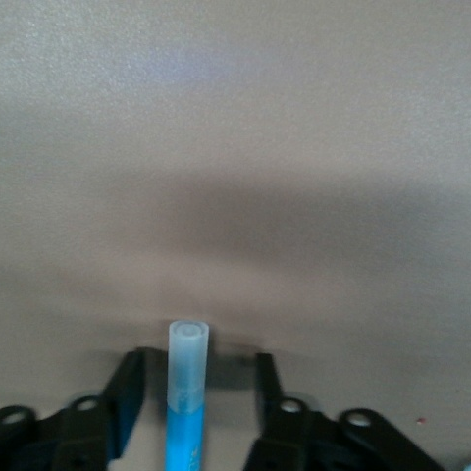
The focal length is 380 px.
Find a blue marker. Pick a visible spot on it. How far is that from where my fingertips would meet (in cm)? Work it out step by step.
Where the fingertips would meet: pixel (202, 375), depth: about 16.4 cm
Blue marker: pixel (184, 408), depth: about 15.4 cm
Forward = object depth - fingertip depth = 15.4 - 16.4 = -1.0 cm
Right of the fingertips: about -0.6 cm
Down from the fingertips: about 1.0 cm
Distance = sqrt(forward^2 + right^2 + down^2) = sqrt((-1.0)^2 + (-0.6)^2 + 1.0^2) = 1.5 cm
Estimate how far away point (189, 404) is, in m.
0.154
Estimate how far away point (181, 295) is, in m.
0.152
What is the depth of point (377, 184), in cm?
14.1
